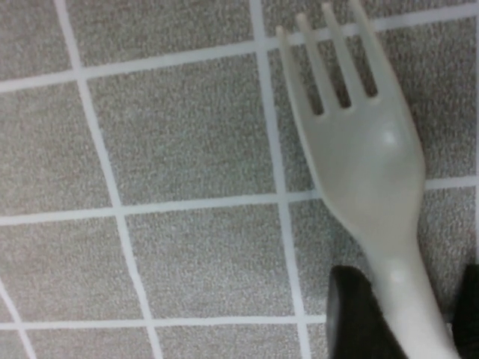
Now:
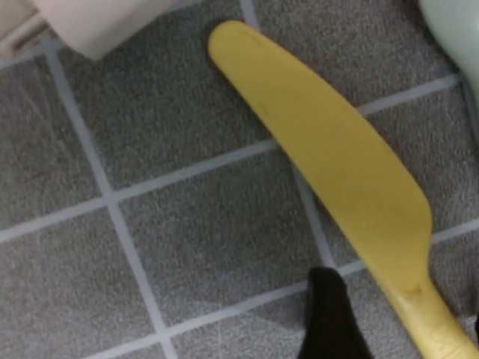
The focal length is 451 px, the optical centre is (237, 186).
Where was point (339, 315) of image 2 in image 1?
on the gripper
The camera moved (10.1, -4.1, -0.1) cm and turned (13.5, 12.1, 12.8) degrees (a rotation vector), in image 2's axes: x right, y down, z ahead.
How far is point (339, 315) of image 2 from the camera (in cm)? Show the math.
Match in image 1: it moves with the camera, so can't triangulate
Depth by eye ~ 8.5 cm
